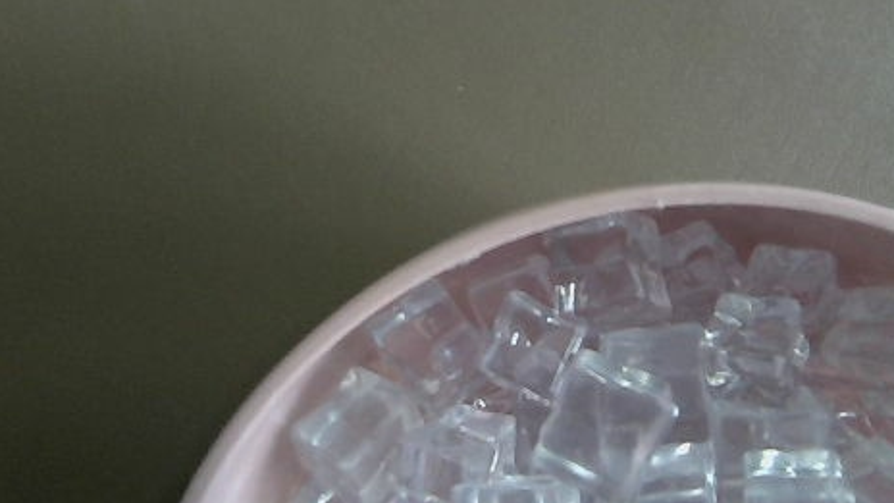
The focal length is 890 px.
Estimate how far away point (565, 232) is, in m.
0.207
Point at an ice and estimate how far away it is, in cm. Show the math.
Pixel: (611, 417)
Edges: (579, 486), (629, 369)
Span in pixels = sqrt((629 - 579)^2 + (486 - 369)^2) = 127 px
Real span: about 2.8 cm
Depth = focal length * real span / span in pixels = 890 * 2.8 / 127 = 19.6 cm
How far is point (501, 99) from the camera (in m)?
0.243
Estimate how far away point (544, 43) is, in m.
0.241
